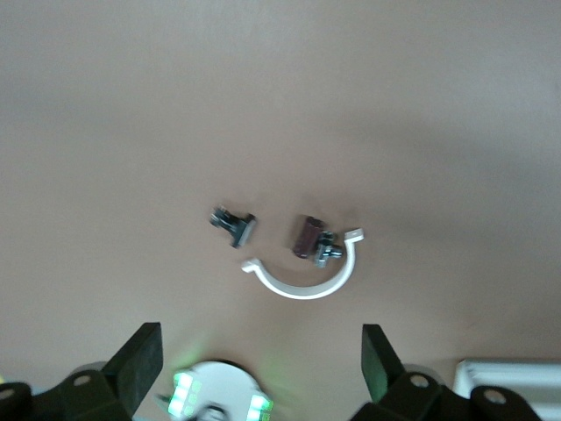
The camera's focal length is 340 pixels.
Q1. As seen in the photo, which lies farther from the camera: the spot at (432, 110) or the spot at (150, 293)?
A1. The spot at (150, 293)

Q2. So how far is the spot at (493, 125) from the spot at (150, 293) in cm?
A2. 61.1cm

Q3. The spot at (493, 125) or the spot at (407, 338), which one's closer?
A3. The spot at (493, 125)

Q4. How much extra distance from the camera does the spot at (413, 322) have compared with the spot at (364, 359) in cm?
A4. 44.3cm

